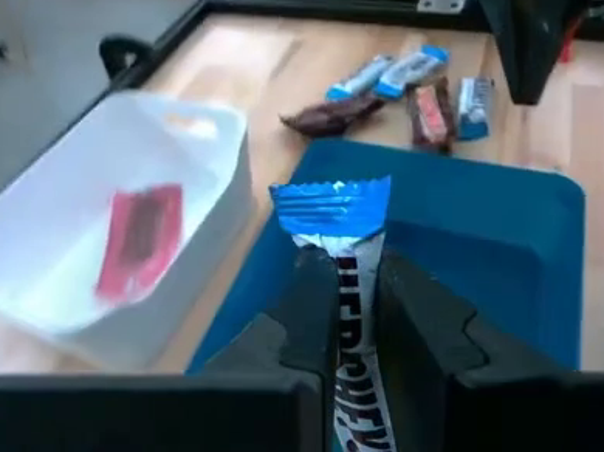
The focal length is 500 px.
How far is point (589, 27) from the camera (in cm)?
52.2
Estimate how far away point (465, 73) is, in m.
0.518
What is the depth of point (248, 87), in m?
0.546
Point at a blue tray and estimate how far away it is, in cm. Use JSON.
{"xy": [487, 219], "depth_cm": 35.9}
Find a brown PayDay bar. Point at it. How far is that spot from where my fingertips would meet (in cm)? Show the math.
Where the fingertips would meet: pixel (354, 270), depth ≈ 11.0 cm
Brown PayDay bar: pixel (326, 118), depth ≈ 45.9 cm
Ahead = object depth − fingertip depth = 45.9 − 11.0 = 34.9 cm
Right of the fingertips ≈ 0.6 cm
Down from the fingertips ≈ -7.8 cm
Distance = √(ahead² + right² + down²) = √(34.9² + 0.6² + (-7.8)²) = 35.8 cm
